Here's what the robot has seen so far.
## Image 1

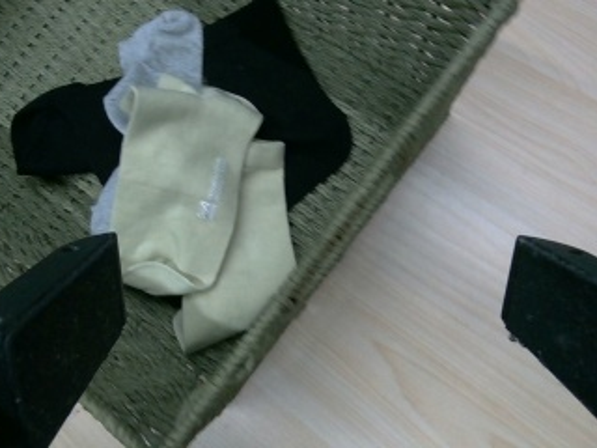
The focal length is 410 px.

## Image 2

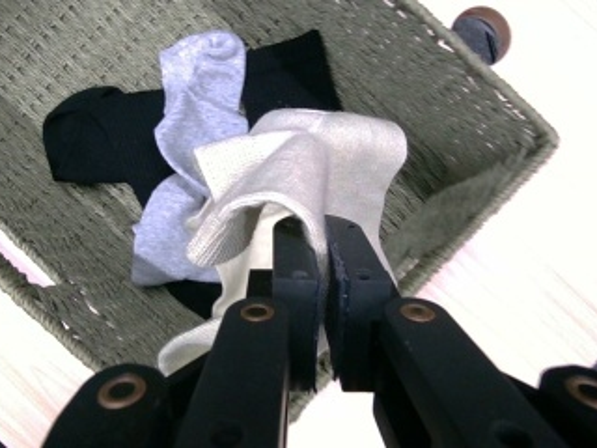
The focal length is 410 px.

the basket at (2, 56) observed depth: 12.3 inches.
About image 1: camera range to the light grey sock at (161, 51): 11.5 inches.
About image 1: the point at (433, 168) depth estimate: 11.1 inches.
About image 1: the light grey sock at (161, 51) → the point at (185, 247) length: 5.9 inches.
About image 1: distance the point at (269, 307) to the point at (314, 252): 1.1 inches.
